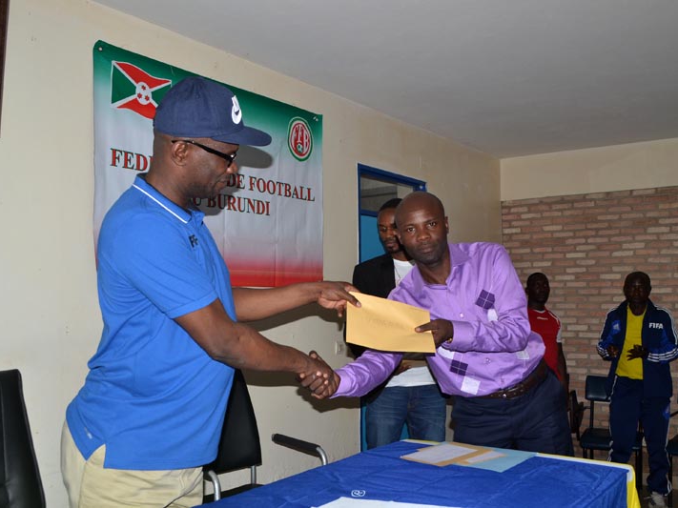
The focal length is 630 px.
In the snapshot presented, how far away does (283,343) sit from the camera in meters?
4.52

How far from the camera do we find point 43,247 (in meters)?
3.15

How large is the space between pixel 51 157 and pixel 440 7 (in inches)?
91.1

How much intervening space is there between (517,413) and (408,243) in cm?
85

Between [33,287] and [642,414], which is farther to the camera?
[642,414]

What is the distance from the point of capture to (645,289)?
6.13 m

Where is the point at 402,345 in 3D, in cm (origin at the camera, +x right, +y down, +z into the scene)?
(24, 34, 235)

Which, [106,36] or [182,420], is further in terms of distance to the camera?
[106,36]

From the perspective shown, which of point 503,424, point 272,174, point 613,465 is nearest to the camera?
point 613,465

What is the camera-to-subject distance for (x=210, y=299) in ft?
5.99

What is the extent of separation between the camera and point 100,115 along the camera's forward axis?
3.41m

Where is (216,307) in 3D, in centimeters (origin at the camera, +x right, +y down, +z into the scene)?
(-36, 16, 185)

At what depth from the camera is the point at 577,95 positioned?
5.48 meters

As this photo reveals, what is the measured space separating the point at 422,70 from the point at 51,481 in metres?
3.64

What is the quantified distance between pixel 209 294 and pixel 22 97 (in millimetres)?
1920

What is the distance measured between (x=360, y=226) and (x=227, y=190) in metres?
1.71

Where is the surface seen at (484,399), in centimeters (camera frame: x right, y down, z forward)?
(62, 62, 267)

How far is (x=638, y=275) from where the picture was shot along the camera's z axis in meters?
6.13

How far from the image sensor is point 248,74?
14.6ft

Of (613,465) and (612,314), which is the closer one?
(613,465)

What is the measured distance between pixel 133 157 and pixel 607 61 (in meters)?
3.46

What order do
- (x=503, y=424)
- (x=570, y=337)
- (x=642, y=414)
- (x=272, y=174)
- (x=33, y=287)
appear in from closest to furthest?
(x=503, y=424)
(x=33, y=287)
(x=272, y=174)
(x=642, y=414)
(x=570, y=337)

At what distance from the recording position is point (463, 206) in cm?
728
